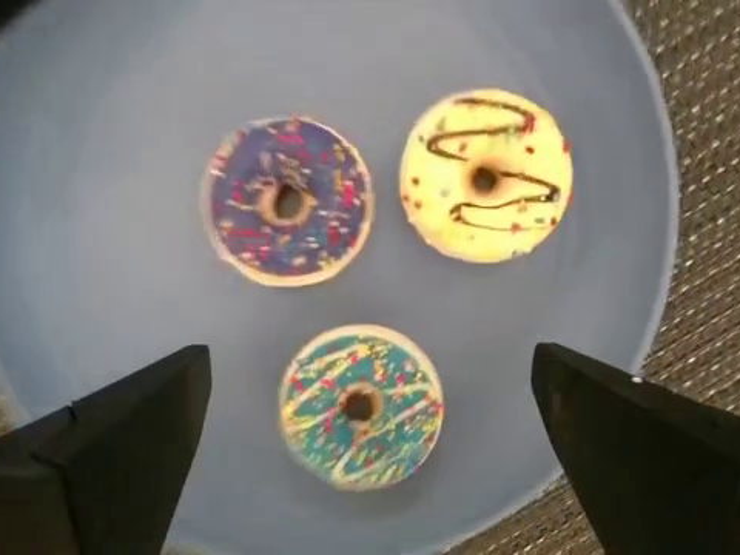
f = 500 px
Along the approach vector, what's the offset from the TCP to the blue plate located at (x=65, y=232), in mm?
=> 54 mm
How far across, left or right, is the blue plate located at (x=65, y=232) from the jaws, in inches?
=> Left 3.7 in
